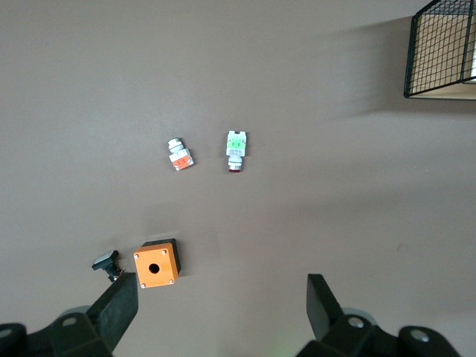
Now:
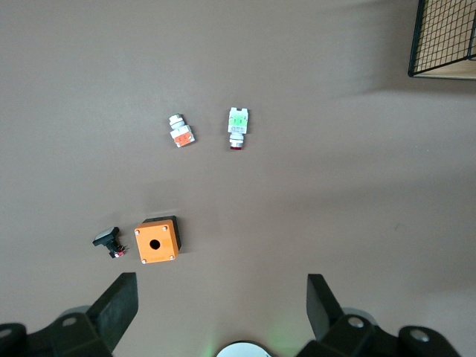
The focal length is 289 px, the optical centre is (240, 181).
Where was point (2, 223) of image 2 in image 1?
[1, 248]
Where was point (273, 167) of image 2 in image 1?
[272, 189]
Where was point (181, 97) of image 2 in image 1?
[179, 121]
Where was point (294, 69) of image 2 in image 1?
[291, 92]
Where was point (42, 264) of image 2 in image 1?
[41, 289]
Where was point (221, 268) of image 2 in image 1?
[221, 291]
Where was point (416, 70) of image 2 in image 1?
[411, 91]
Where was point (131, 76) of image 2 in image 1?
[130, 101]
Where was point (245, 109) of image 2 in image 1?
[243, 132]
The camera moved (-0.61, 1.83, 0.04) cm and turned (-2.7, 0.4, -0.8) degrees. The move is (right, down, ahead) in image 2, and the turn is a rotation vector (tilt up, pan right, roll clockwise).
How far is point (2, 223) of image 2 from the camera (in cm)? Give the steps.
In image 1: (1, 248)
Lens distortion: small
Without the rotation = (1, 248) rotated by (2.7, -0.4, 0.8) degrees = (-1, 231)
Disparity in y = 231 - 223 = 8 px, too small to triangulate
Estimated depth ≈ 64.5 cm
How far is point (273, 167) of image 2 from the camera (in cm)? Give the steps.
In image 1: (272, 189)
Lens distortion: small
Without the rotation = (272, 189) rotated by (2.7, -0.4, 0.8) degrees = (270, 176)
Disparity in y = 176 - 167 = 9 px, too small to triangulate
Estimated depth ≈ 61.8 cm
